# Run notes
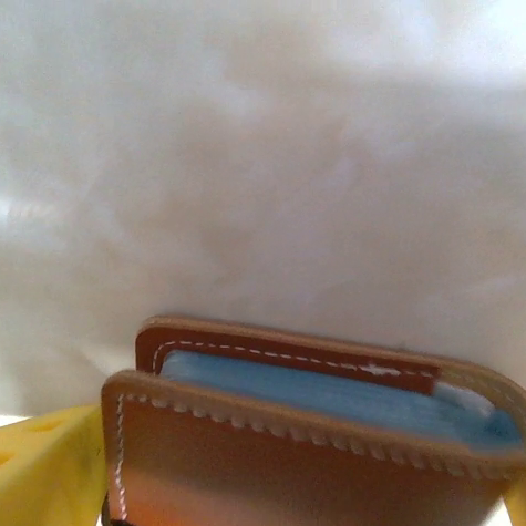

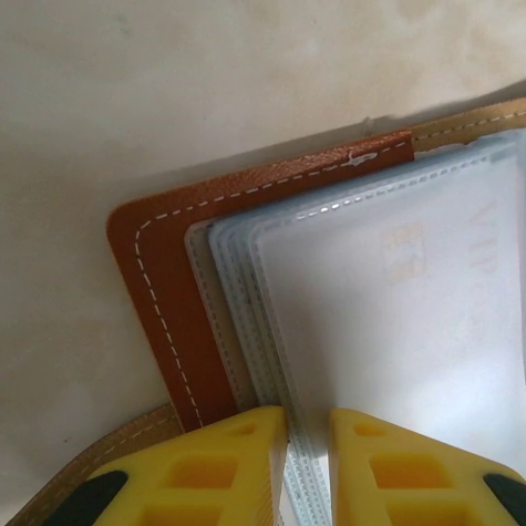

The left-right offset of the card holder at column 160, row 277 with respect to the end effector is 0.025 m to the left.
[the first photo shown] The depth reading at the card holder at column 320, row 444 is 0.071 m.
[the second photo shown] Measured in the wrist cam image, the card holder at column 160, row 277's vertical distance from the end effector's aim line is 0.038 m up.
